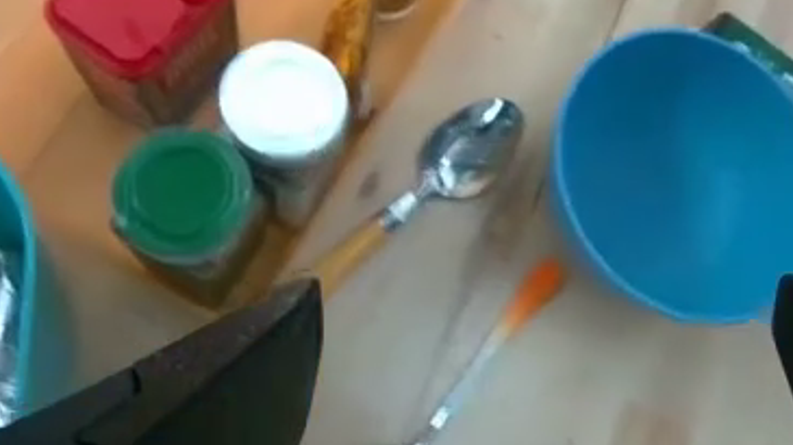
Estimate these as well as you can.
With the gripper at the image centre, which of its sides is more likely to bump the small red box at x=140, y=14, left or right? left
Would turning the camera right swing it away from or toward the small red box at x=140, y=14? away from
